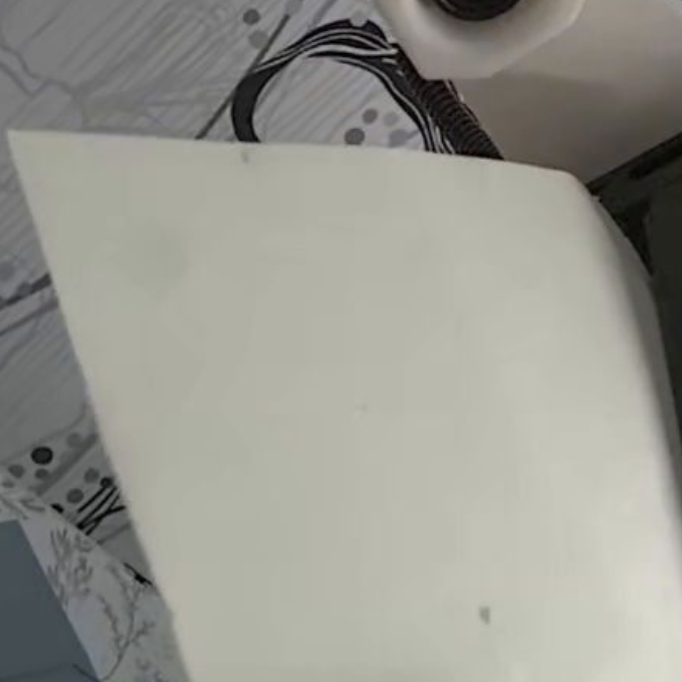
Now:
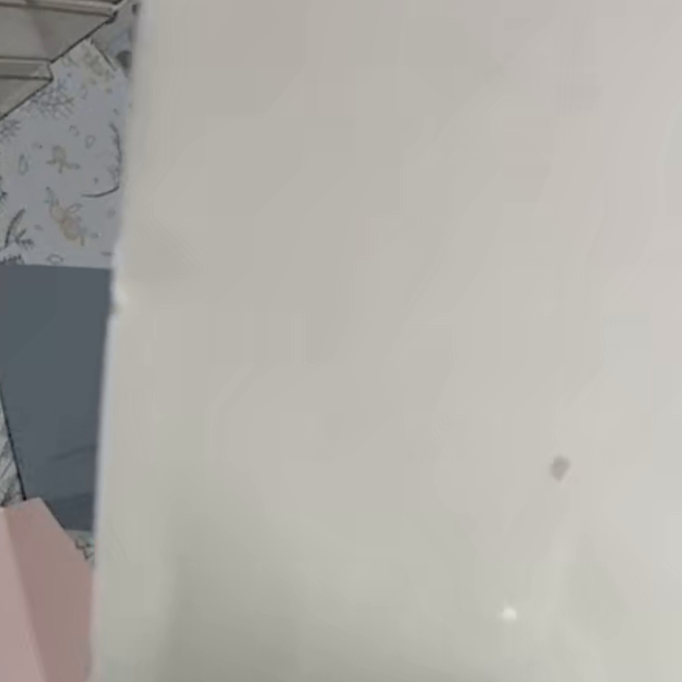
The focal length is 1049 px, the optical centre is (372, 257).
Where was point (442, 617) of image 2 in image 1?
moved
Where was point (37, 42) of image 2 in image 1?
out of view
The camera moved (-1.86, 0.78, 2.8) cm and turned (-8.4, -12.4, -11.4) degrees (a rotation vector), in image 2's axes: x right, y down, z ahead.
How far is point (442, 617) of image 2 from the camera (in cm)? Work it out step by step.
Match in image 1: it moved, so can't triangulate
Depth ≈ 7.9 cm
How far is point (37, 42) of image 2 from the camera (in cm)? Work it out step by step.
Match in image 1: out of view, so can't triangulate
Depth ≈ 48.8 cm
